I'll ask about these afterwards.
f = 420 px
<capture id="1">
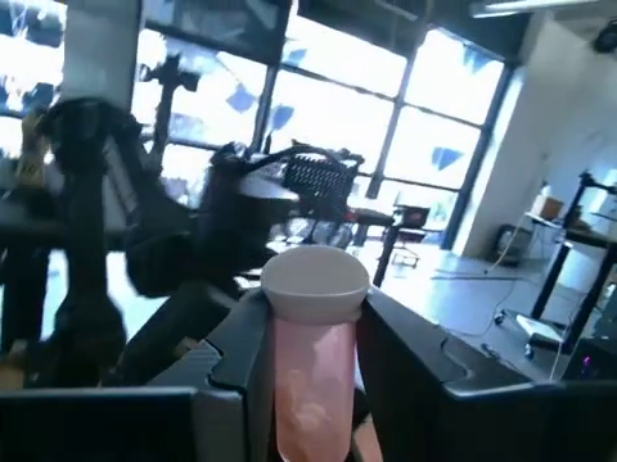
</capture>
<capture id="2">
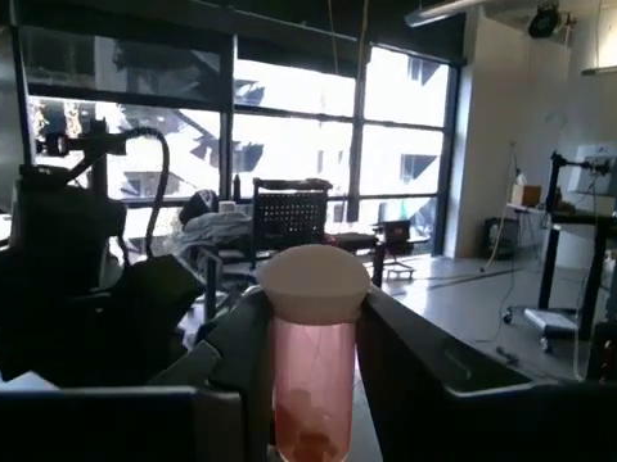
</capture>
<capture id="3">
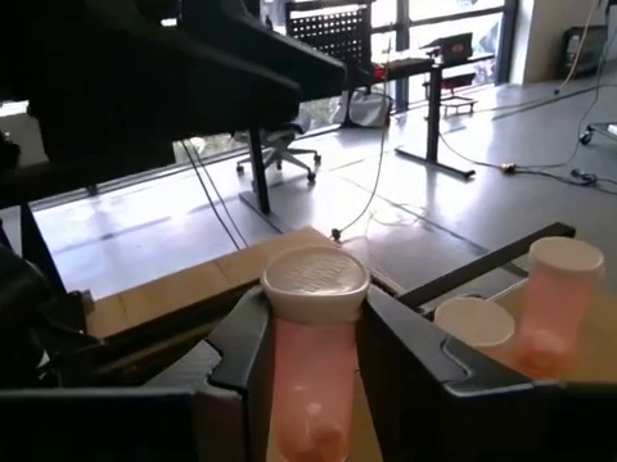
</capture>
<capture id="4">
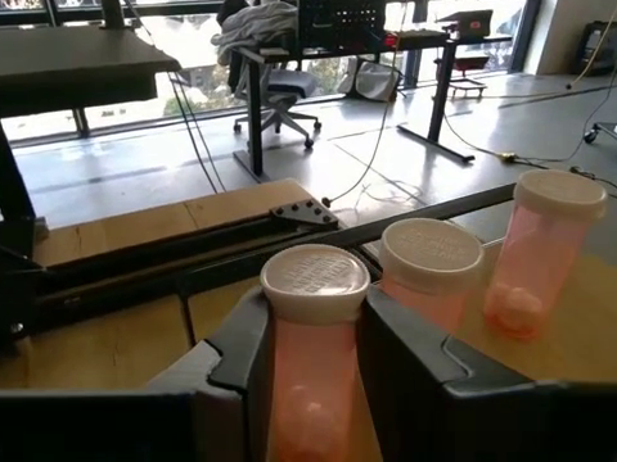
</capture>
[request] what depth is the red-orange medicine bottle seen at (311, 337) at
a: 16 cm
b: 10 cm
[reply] b: 10 cm
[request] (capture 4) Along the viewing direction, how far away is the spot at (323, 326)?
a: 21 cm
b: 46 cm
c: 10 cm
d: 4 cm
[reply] c: 10 cm
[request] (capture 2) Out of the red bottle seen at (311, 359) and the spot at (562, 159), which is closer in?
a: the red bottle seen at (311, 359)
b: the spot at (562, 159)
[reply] a: the red bottle seen at (311, 359)
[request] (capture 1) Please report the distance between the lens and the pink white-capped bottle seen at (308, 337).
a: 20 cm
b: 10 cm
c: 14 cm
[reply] b: 10 cm
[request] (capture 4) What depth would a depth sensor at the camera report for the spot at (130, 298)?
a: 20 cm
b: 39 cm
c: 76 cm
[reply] b: 39 cm
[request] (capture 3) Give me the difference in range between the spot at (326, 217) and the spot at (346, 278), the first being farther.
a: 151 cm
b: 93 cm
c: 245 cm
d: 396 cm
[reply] c: 245 cm
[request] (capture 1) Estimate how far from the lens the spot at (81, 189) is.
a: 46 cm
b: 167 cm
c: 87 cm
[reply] a: 46 cm
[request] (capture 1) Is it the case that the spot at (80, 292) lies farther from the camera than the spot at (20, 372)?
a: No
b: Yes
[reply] a: No
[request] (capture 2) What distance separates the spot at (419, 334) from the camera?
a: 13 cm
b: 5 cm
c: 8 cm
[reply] c: 8 cm
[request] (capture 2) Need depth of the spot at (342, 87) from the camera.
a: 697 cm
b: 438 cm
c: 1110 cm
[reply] b: 438 cm
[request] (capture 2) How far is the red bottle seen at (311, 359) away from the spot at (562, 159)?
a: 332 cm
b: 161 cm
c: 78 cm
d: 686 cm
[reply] a: 332 cm
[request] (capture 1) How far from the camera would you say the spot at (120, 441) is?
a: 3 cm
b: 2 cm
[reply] a: 3 cm
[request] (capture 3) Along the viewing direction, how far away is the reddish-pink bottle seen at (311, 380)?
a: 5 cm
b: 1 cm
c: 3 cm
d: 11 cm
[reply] d: 11 cm
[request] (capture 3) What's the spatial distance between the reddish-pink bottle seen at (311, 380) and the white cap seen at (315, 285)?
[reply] 3 cm
